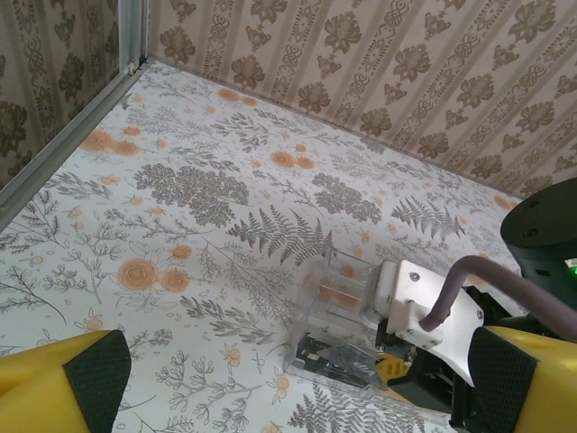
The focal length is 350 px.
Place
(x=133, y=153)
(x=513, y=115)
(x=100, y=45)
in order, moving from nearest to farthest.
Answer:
(x=133, y=153)
(x=100, y=45)
(x=513, y=115)

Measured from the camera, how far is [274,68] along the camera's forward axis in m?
0.68

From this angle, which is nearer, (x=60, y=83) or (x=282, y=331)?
(x=282, y=331)

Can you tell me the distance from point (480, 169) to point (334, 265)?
51.7cm

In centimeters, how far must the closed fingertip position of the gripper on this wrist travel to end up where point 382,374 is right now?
22.6

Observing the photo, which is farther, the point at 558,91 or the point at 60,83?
the point at 558,91

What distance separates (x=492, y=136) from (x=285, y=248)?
0.55 metres

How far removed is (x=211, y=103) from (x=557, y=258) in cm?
58.3

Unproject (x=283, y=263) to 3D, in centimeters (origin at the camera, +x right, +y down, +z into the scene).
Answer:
(-1.0, 6.1, 45.7)

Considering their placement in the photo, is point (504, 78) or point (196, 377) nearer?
point (196, 377)

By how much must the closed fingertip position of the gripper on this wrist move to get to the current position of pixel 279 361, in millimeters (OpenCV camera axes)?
(-14, 120, 281)

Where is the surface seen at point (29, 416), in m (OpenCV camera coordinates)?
(-0.046, 0.035, 0.061)

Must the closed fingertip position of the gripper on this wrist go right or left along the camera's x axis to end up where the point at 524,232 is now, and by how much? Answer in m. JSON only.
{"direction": "right", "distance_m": 0.111}

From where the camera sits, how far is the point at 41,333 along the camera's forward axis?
31.7 cm

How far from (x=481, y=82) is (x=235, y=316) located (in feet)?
2.02

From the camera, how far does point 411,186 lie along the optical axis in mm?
674

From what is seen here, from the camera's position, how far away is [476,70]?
2.108ft

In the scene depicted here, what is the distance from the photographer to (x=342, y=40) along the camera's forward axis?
631mm

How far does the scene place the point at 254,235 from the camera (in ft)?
1.54

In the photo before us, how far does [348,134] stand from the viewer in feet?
2.35

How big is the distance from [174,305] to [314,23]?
0.53 meters

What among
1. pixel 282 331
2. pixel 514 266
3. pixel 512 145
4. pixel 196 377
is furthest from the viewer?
pixel 512 145

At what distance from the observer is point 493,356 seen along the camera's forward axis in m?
0.08

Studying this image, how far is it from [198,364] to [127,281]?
0.12 m

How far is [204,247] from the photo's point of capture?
0.43 m

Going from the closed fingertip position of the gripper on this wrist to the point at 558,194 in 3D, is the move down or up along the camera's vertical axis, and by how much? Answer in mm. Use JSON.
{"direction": "up", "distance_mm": 46}

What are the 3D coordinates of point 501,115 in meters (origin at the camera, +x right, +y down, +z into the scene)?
(0.422, -0.203, 0.698)
